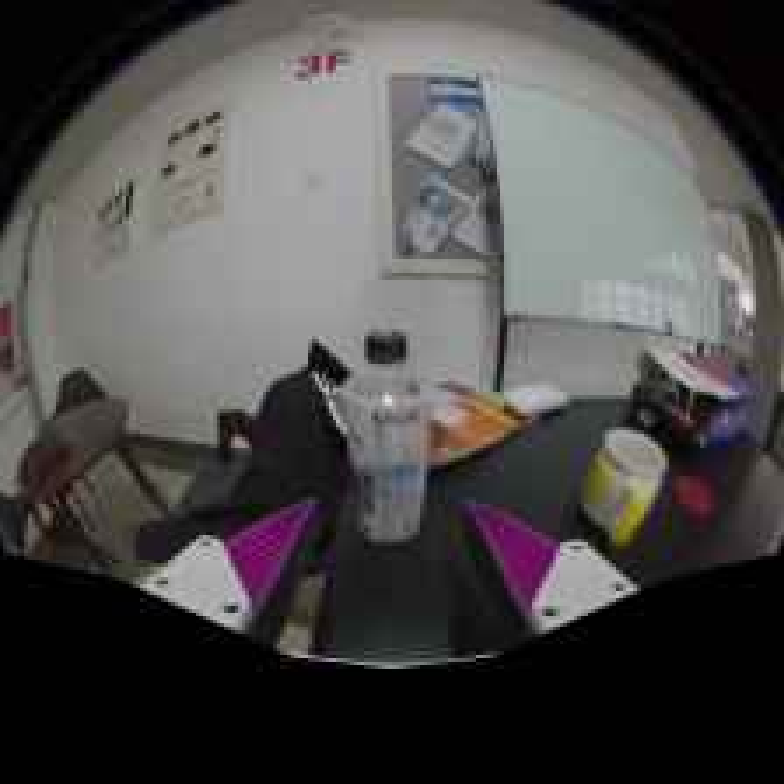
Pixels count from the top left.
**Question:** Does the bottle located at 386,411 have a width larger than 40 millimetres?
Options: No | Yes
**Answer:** Yes

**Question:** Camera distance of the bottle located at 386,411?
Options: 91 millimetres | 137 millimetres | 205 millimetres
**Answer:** 205 millimetres

